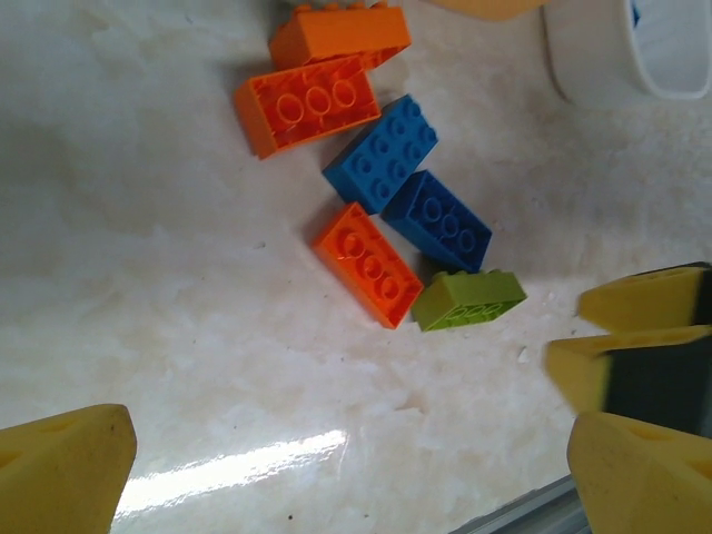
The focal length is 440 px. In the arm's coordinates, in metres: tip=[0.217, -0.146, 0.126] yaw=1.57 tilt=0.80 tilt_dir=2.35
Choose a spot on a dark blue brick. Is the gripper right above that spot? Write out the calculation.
Dark blue brick: pixel (386, 152)
Spot straight below the gripper: (192, 366)
Offset right in the picture ≈ 0.084 m
Offset up in the picture ≈ 0.102 m
Picture right, in the arm's axes = (cos(yaw), sin(yaw)) = (cos(1.57), sin(1.57)) = (0.001, 1.000)
Picture up, in the arm's axes = (-sin(yaw), cos(yaw)) = (-1.000, 0.001)
Move = offset right * picture right + offset up * picture up = 0.084 * (0.001, 1.000) + 0.102 * (-1.000, 0.001) = (-0.102, 0.084) m
Goal = tip + move = (0.217, -0.146) + (-0.102, 0.084) = (0.115, -0.062) m
Length of the move = sqrt((-0.102)^2 + 0.084^2) = 0.132 m
Lined up (within 0.02 m)? 0.132 >= 0.02, so no
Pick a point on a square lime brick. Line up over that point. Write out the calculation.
Square lime brick: pixel (461, 299)
Spot straight below the gripper: (192, 366)
Offset right in the picture ≈ 0.129 m
Offset up in the picture ≈ 0.029 m
Picture right, in the arm's axes = (cos(yaw), sin(yaw)) = (cos(1.57), sin(1.57)) = (0.001, 1.000)
Picture up, in the arm's axes = (-sin(yaw), cos(yaw)) = (-1.000, 0.001)
Move = offset right * picture right + offset up * picture up = 0.129 * (0.001, 1.000) + 0.029 * (-1.000, 0.001) = (-0.029, 0.129) m
Goal = tip + move = (0.217, -0.146) + (-0.029, 0.129) = (0.188, -0.017) m
Length of the move = sqrt((-0.029)^2 + 0.129^2) = 0.132 m
Lined up to begin with (within 0.02 m)? 0.132 >= 0.02, so no
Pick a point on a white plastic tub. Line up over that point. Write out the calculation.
White plastic tub: pixel (614, 61)
Spot straight below the gripper: (192, 366)
Offset right in the picture ≈ 0.266 m
Offset up in the picture ≈ 0.197 m
Picture right, in the arm's axes = (cos(yaw), sin(yaw)) = (cos(1.57), sin(1.57)) = (0.001, 1.000)
Picture up, in the arm's axes = (-sin(yaw), cos(yaw)) = (-1.000, 0.001)
Move = offset right * picture right + offset up * picture up = 0.266 * (0.001, 1.000) + 0.197 * (-1.000, 0.001) = (-0.197, 0.266) m
Goal = tip + move = (0.217, -0.146) + (-0.197, 0.266) = (0.020, 0.120) m
Length of the move = sqrt((-0.197)^2 + 0.266^2) = 0.331 m
Lined up to begin with (within 0.02 m)? 0.331 >= 0.02, so no
